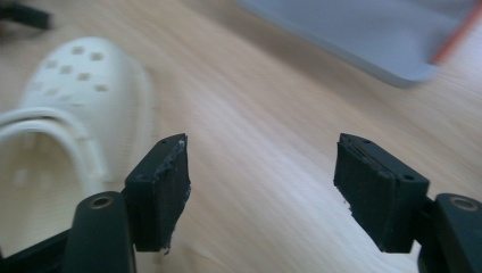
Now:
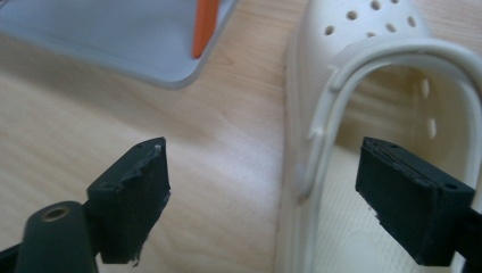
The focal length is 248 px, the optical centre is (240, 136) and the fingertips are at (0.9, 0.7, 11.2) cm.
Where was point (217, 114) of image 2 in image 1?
[445, 121]
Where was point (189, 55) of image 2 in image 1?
[422, 60]
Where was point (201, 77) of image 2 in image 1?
[430, 84]
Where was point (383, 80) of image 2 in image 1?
out of view
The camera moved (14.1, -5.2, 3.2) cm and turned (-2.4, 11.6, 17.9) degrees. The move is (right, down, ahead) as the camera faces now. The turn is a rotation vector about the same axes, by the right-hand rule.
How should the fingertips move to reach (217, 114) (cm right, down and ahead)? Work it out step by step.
Same point in image 1: (445, 121)
Lens distortion: small
Corrected for the turn = (445, 121) rotated by (2.4, -11.6, -17.9) degrees = (360, 65)
Disparity in x = 360 - 217 = 143 px
Pixels from centre = 360 - 240 = 120 px
Depth = (focal length * move right - pixels from centre * move ahead) / disparity = (248 * 14.1 - 120 * 3.2) / 143 = (3496.8 - 384) / 143 = 3112.8 / 143 = 21.8 cm
Right of the camera = (x - centre x) * depth / focal length = (217 - 240) * 21.8 / 248 = -2.0 cm
Down from the camera = (y - centre y) * depth / focal length = (114 - 136) * 21.8 / 248 = -1.9 cm
Offset = (right, down, depth) - fingertips = (-2.0, -1.9, 21.8) - (0.9, 0.7, 11.2) = (-2.9, -2.6, 10.6) cm
Is that point where the fingertips would close? no
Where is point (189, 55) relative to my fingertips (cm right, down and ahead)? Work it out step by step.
Same point in image 1: (422, 60)
Lens distortion: small
Corrected for the turn = (422, 60) rotated by (2.4, -11.6, -17.9) degrees = (328, 17)
Disparity in x = 328 - 189 = 139 px
Pixels from centre = 328 - 240 = 88 px
Depth = (focal length * move right - pixels from centre * move ahead) / disparity = (248 * 14.1 - 88 * 3.2) / 139 = (3496.8 - 281.6) / 139 = 3215.2 / 139 = 23.1 cm
Right of the camera = (x - centre x) * depth / focal length = (189 - 240) * 23.1 / 248 = -4.8 cm
Down from the camera = (y - centre y) * depth / focal length = (55 - 136) * 23.1 / 248 = -7.5 cm
Offset = (right, down, depth) - fingertips = (-4.8, -7.5, 23.1) - (0.9, 0.7, 11.2) = (-5.7, -8.2, 11.9) cm
Is that point where the fingertips would close? no
